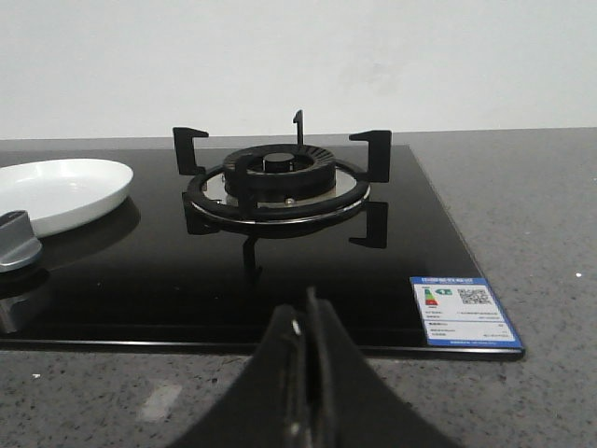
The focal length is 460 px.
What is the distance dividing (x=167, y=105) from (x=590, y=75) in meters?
0.621

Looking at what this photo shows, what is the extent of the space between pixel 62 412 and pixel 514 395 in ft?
0.673

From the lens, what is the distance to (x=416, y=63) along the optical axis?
666 mm

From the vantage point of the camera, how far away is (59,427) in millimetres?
204

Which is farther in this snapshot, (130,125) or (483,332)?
(130,125)

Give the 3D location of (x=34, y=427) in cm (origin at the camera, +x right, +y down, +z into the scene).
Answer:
(-11.5, 9.4, 20.4)

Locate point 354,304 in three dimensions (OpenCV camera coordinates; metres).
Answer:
(0.034, 0.053, 0.269)

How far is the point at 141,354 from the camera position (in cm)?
24.5

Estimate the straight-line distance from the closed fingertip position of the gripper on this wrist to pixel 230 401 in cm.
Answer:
4.5

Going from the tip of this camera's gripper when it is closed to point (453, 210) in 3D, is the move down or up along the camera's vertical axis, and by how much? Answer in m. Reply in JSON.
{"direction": "up", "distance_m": 0.034}

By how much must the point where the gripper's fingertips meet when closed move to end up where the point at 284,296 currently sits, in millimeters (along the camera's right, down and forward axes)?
(-9, 19, 163)

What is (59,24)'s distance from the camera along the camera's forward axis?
2.221 ft

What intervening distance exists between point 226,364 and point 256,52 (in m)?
0.540

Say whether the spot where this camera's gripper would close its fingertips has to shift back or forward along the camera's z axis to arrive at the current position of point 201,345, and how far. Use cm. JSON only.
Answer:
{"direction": "forward", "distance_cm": 12.7}

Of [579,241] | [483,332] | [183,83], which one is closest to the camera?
[483,332]

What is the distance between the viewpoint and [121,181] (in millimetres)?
458

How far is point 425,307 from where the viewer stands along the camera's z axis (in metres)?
0.262

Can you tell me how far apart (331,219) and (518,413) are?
0.210 m

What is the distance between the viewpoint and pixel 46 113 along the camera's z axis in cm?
73.6

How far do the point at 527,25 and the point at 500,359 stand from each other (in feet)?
1.854

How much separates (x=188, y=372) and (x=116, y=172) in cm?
30.4

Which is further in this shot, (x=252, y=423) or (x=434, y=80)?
(x=434, y=80)

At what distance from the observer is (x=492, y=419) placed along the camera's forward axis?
0.198 m

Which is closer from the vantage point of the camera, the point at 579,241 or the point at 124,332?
the point at 124,332

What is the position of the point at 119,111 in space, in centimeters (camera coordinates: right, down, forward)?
(-27.7, -16.0, 72.8)

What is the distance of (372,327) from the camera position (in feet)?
0.816

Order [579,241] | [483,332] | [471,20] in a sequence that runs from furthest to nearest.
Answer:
[471,20] > [579,241] > [483,332]
